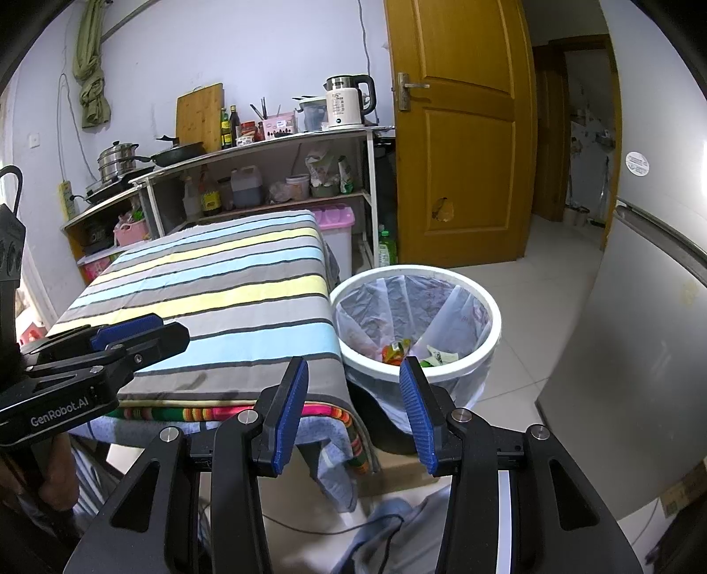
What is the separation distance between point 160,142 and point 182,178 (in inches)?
13.13

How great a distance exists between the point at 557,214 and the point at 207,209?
9.938ft

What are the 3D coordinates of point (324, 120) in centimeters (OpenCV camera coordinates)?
(-12.5, -81.1, 106.0)

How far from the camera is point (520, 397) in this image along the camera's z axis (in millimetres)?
698

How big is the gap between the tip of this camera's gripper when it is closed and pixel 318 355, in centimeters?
11.6

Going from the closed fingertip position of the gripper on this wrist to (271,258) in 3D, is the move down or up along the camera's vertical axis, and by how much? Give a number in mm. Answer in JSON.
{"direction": "up", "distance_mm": 99}

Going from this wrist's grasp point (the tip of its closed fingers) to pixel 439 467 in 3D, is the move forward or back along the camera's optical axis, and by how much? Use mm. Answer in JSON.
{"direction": "back", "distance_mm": 66}

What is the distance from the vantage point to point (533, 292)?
116.8 centimetres

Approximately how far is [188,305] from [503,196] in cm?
146.6

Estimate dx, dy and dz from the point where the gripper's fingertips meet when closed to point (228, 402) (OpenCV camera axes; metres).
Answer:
(-0.096, 0.045, 0.054)

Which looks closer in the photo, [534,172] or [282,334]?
[282,334]

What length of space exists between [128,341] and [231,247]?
16.56 inches

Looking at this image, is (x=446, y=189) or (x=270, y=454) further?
(x=446, y=189)

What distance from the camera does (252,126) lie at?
116.1 cm

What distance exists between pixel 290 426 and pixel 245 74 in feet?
5.490

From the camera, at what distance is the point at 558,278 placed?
4.147 feet

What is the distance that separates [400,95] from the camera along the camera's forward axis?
897 mm

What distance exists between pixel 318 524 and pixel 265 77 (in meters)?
1.857

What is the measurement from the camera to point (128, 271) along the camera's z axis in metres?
0.466

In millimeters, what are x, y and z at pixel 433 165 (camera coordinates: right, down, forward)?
(370, -594, 1094)

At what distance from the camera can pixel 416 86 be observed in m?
0.856

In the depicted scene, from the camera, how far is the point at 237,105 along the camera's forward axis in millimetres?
1120

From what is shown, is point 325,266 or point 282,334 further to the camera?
point 325,266

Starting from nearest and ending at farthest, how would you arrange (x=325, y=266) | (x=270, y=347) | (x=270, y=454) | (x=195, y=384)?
(x=270, y=454) → (x=195, y=384) → (x=270, y=347) → (x=325, y=266)

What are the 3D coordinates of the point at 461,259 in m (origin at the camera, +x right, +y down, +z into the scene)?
(0.588, -0.201, 1.372)

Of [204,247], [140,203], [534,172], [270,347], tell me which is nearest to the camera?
[270,347]

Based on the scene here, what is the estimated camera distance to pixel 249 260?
422mm
